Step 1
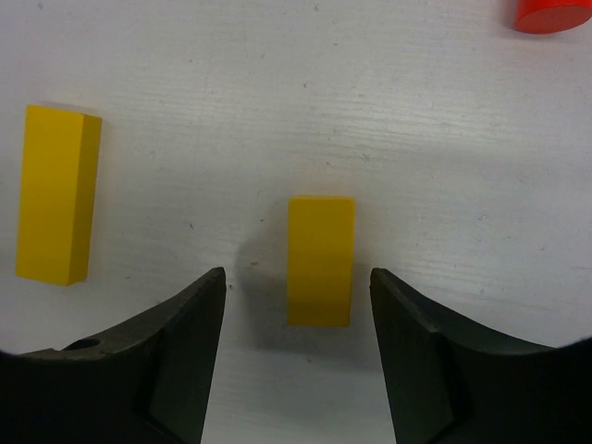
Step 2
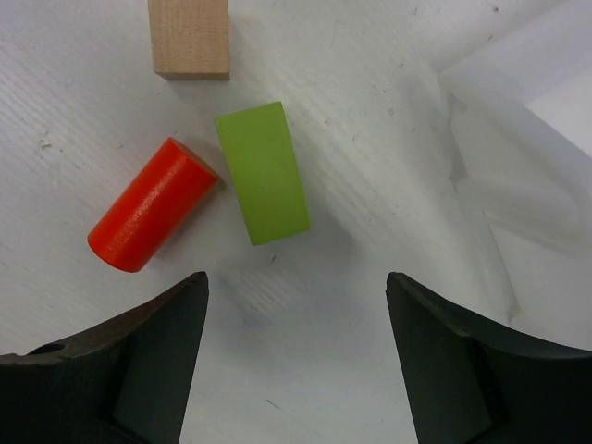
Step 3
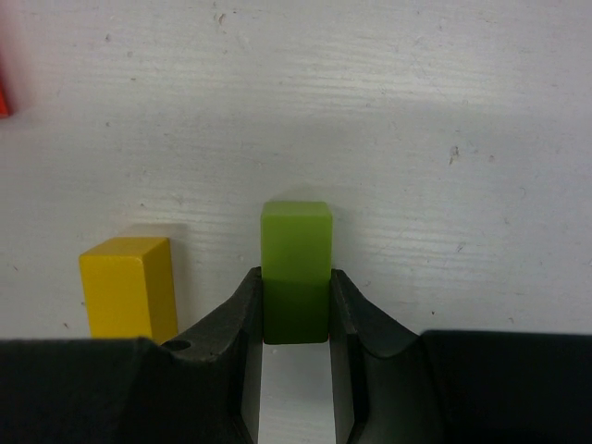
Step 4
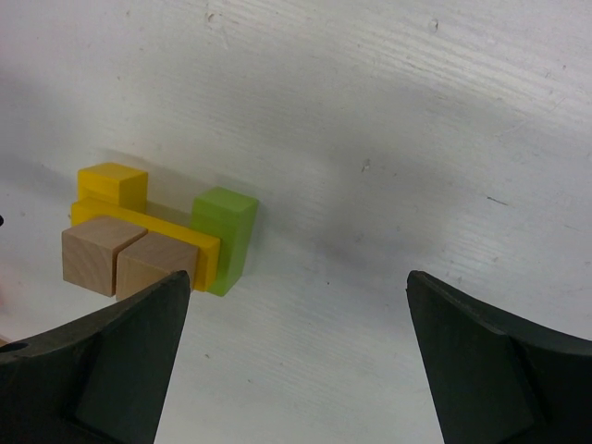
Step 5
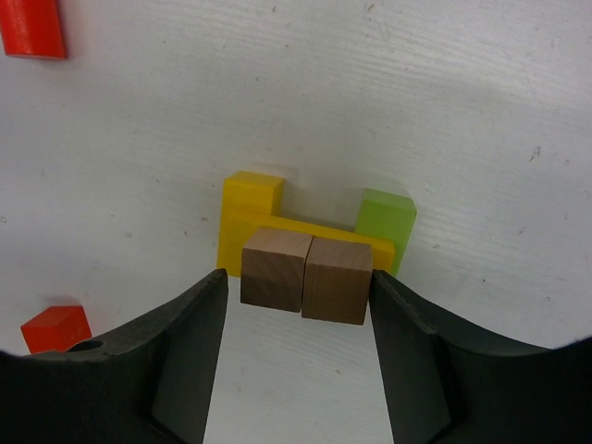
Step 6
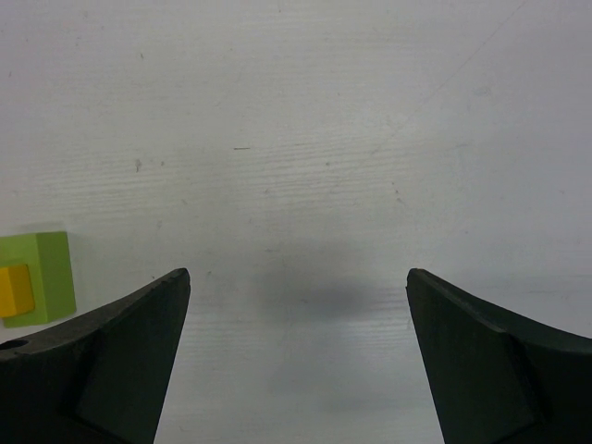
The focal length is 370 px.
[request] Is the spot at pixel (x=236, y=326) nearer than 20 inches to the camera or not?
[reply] yes
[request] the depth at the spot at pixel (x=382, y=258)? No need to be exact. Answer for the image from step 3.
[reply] 6 inches
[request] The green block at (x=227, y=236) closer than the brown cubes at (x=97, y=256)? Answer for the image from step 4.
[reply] no
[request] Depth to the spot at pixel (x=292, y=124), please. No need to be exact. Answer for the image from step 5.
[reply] 7 inches
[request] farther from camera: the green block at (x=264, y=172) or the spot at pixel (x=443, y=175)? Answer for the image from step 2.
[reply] the spot at pixel (x=443, y=175)
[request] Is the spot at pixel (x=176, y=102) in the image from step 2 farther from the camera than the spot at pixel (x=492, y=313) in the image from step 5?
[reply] no
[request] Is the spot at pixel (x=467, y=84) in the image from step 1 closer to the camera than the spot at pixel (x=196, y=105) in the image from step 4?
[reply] yes
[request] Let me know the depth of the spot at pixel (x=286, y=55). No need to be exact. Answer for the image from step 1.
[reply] 6 inches
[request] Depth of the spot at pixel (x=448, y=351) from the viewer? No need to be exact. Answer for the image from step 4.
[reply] 4 inches
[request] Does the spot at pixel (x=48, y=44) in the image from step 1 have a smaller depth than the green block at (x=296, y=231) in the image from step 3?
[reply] no
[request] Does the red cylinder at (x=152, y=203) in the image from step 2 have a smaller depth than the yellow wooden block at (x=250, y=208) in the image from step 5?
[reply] yes
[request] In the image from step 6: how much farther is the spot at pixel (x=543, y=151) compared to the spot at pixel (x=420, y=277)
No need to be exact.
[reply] 3 inches
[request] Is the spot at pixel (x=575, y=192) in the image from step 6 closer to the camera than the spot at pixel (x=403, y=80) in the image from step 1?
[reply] no
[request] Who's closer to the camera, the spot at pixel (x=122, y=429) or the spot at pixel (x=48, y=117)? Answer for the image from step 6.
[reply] the spot at pixel (x=122, y=429)
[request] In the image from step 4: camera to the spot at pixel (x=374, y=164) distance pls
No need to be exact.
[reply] 7 inches
